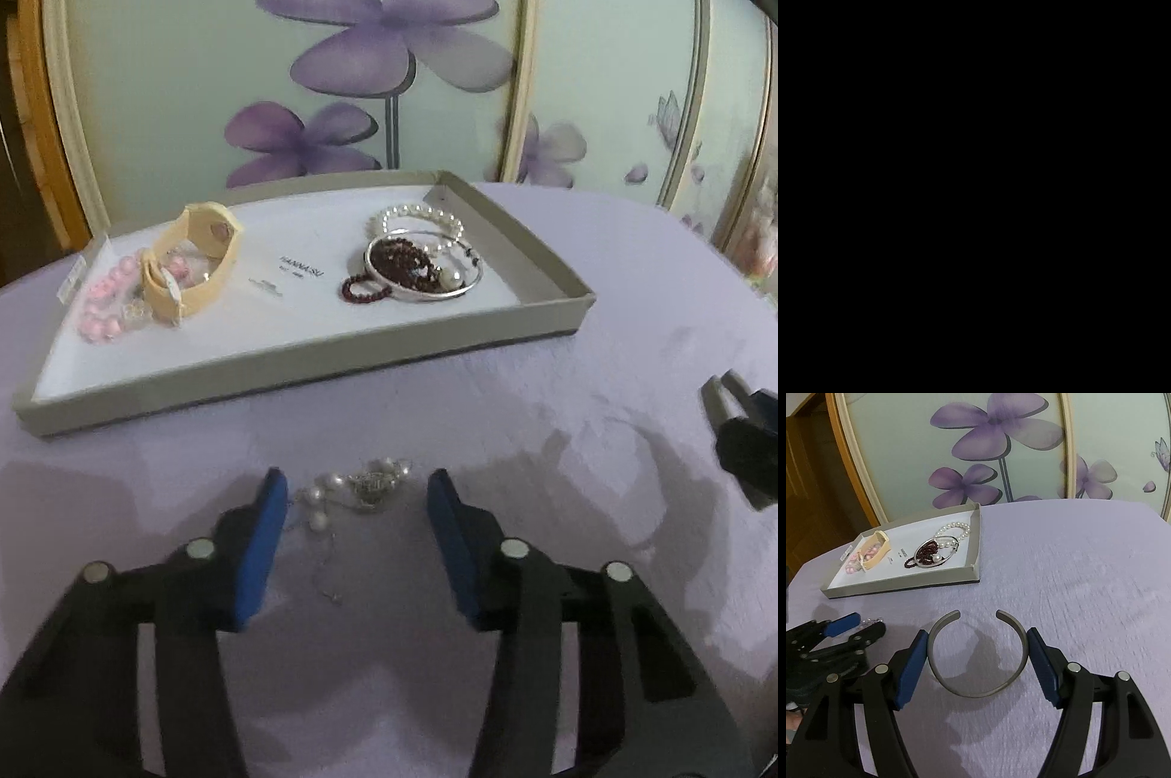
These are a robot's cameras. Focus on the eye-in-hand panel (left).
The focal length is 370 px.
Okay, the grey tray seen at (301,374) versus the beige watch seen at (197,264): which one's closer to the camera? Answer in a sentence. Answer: In this photo, of the grey tray seen at (301,374) and the beige watch seen at (197,264), the one closer to the camera is the grey tray.
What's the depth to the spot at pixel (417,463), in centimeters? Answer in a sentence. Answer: The camera is separated from the spot at pixel (417,463) by 13.5 centimeters.
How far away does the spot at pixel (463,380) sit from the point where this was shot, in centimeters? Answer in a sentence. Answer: The distance from the camera to the spot at pixel (463,380) is 16.2 centimeters.
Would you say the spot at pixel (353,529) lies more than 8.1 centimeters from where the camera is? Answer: Yes
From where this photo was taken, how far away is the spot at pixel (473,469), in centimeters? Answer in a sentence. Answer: From the viewpoint of this photo, the spot at pixel (473,469) is 13.5 centimeters away.
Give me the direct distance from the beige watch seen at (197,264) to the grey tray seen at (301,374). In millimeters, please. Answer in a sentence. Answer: The segment joining the beige watch seen at (197,264) and the grey tray seen at (301,374) has a length of 133 millimeters.
